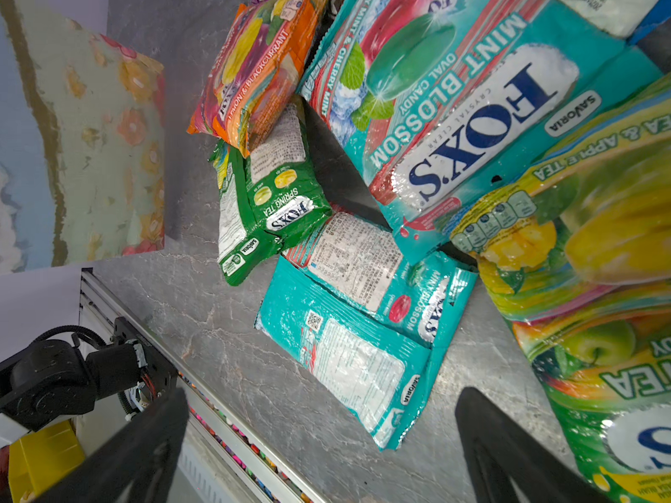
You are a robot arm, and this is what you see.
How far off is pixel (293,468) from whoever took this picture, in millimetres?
271 millimetres
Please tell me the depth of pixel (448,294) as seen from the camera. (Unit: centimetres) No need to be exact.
17 centimetres
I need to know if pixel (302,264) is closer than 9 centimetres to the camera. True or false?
False
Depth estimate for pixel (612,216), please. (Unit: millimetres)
122 millimetres
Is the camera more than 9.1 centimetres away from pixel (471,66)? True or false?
True
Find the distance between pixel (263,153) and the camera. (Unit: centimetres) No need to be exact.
22 centimetres
